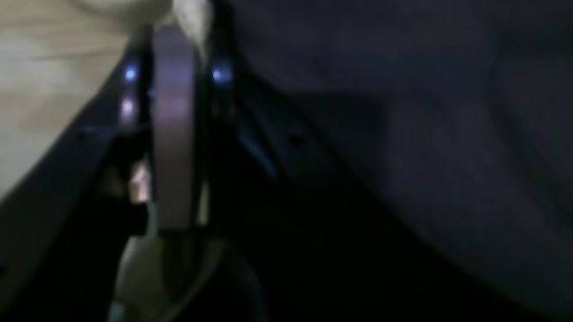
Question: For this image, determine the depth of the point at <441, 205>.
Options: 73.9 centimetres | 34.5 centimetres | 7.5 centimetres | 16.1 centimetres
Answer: 16.1 centimetres

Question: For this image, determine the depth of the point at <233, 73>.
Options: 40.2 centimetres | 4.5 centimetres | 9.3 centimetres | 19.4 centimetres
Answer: 9.3 centimetres

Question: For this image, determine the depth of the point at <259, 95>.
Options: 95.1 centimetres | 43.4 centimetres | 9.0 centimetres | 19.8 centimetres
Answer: 9.0 centimetres

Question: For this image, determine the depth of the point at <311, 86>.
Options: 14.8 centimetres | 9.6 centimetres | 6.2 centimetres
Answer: 14.8 centimetres

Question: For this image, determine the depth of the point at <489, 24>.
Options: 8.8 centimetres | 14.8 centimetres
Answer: 14.8 centimetres

